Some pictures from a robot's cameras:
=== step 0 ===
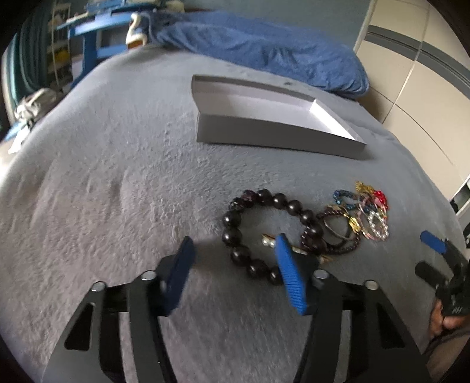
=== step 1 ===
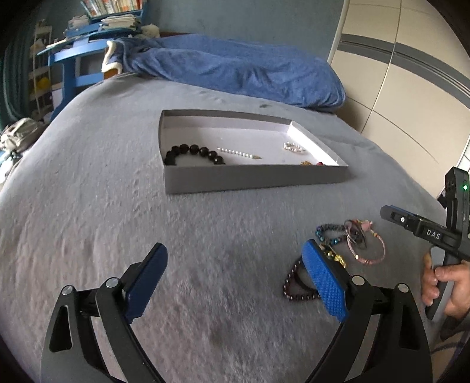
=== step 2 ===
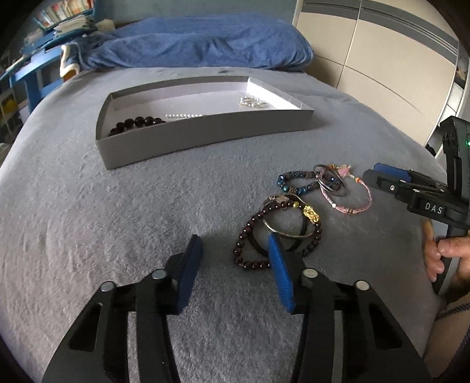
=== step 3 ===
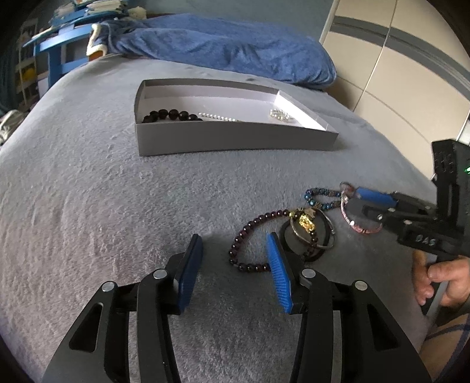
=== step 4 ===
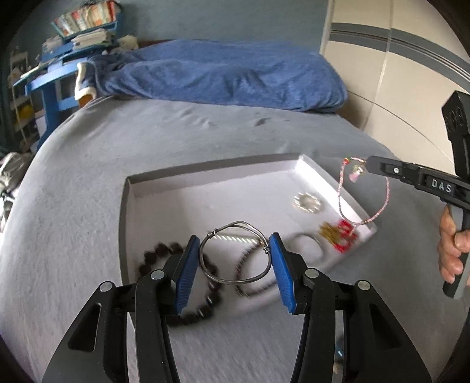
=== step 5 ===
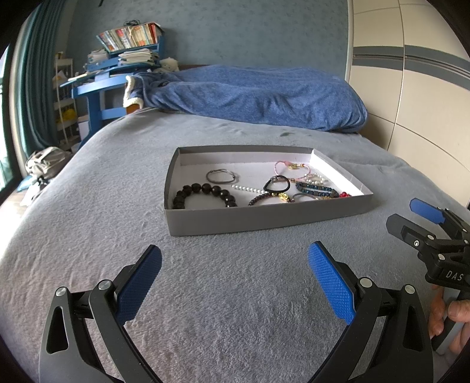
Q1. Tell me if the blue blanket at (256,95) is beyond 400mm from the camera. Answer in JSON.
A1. {"estimate": true}

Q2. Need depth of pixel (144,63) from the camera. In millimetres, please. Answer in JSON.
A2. {"estimate_mm": 856}

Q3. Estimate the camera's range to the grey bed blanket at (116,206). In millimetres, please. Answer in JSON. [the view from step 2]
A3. {"estimate_mm": 127}

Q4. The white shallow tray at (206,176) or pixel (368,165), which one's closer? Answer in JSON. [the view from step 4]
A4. {"estimate": "pixel (368,165)"}

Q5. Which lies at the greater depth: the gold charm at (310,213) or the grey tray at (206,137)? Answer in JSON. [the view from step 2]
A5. {"estimate": "grey tray"}

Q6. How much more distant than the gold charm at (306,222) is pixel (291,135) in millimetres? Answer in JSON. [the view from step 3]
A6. {"estimate_mm": 68}

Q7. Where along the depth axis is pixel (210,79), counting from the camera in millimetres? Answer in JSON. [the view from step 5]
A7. {"estimate_mm": 978}

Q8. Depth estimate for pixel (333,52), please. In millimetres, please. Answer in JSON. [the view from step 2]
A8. {"estimate_mm": 1081}

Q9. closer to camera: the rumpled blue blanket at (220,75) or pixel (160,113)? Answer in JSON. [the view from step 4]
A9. {"estimate": "pixel (160,113)"}

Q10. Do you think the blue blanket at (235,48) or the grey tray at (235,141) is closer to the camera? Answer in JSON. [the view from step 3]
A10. {"estimate": "grey tray"}

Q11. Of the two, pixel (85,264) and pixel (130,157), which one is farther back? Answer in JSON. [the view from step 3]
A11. {"estimate": "pixel (130,157)"}

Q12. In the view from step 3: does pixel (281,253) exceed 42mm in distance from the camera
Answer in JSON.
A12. {"estimate": true}

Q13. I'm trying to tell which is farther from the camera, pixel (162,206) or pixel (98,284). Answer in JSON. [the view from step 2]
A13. {"estimate": "pixel (162,206)"}

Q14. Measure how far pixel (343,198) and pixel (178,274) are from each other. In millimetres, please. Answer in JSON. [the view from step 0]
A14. {"estimate_mm": 202}

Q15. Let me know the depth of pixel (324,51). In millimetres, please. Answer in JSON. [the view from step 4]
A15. {"estimate_mm": 1337}

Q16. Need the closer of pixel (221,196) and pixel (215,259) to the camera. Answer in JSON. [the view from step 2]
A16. {"estimate": "pixel (215,259)"}

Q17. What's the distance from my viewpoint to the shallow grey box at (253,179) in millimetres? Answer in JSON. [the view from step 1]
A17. {"estimate_mm": 213}

